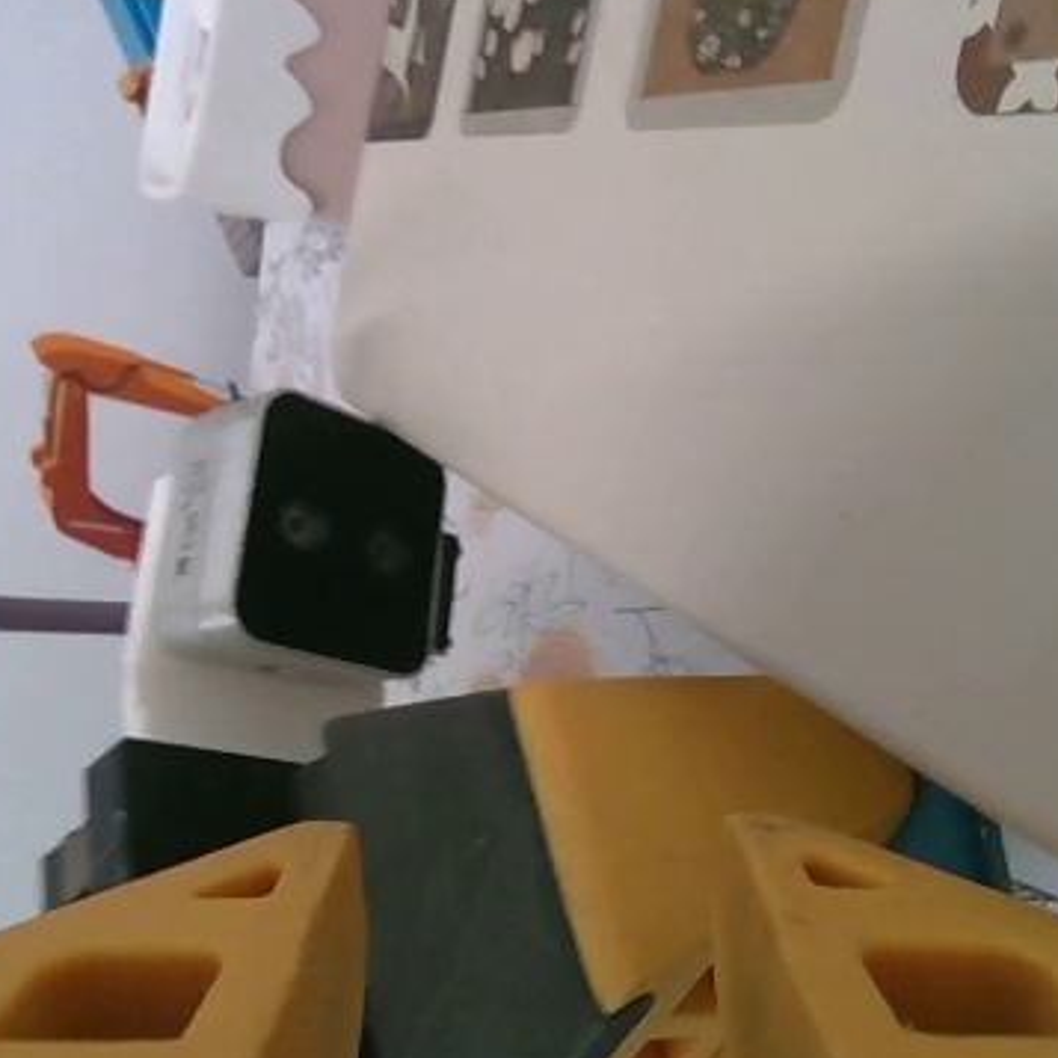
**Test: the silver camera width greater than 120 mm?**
No

